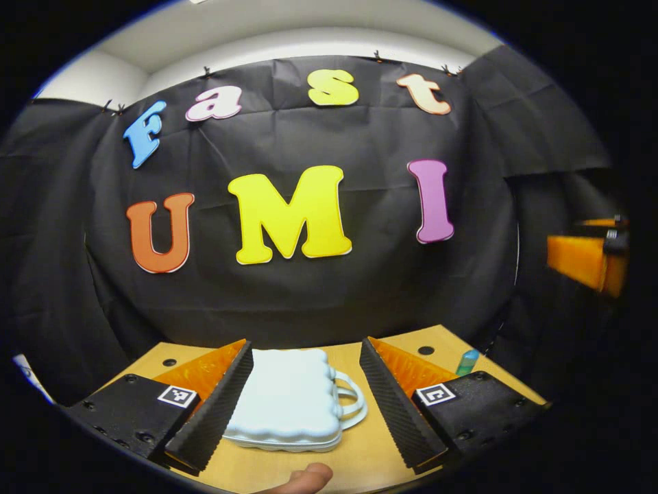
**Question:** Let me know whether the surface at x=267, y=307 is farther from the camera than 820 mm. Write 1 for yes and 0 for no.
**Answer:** 0

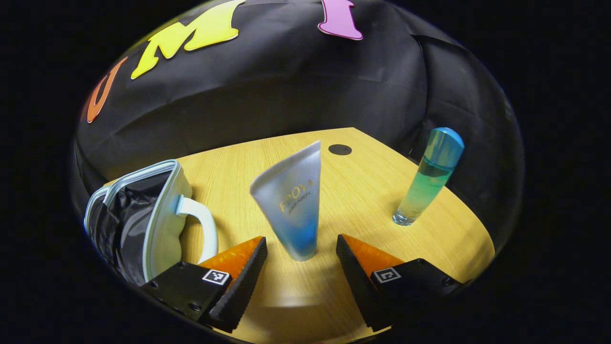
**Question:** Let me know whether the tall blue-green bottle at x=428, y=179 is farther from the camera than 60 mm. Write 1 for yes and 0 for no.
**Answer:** 1

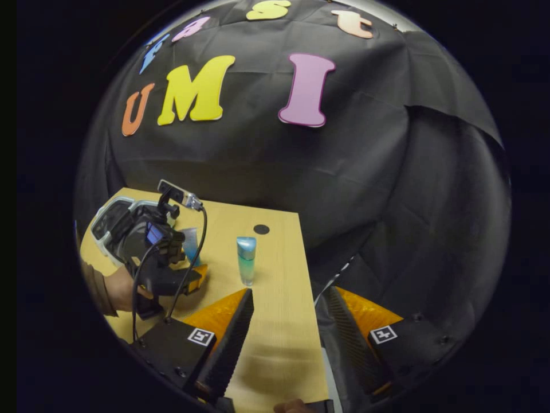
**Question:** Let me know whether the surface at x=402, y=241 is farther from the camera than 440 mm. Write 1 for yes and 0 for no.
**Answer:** 1

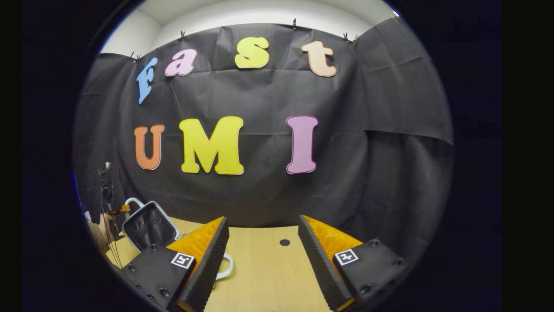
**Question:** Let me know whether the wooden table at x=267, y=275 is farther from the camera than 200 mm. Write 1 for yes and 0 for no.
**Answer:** 1

